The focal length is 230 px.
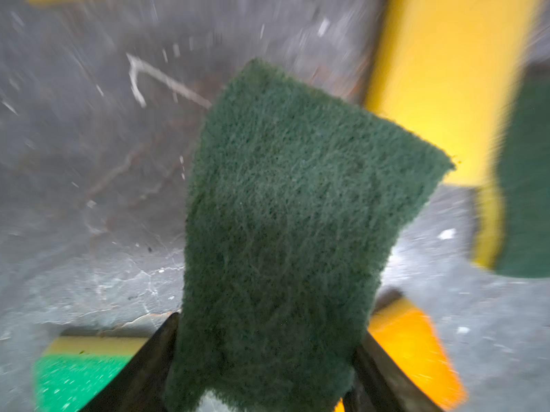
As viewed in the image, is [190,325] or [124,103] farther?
[124,103]

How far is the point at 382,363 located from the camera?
0.070 metres

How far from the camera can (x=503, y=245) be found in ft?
0.501

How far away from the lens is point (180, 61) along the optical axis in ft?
0.434

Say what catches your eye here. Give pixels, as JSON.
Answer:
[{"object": "dark-green sponge", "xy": [287, 214]}]

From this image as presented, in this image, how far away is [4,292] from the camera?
14.1cm

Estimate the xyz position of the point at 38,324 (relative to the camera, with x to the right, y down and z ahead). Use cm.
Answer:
(-15.9, 7.4, 14.7)

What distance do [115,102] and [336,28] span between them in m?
0.141

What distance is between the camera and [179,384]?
69 mm

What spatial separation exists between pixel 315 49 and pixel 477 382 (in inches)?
10.22

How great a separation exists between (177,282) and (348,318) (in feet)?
0.404

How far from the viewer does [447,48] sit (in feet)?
0.414

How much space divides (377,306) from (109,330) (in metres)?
0.187

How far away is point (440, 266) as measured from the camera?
0.174 m

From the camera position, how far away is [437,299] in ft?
0.586

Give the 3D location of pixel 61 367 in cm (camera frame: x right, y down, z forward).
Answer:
(-12.9, 9.1, 13.5)

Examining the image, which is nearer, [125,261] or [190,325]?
[190,325]
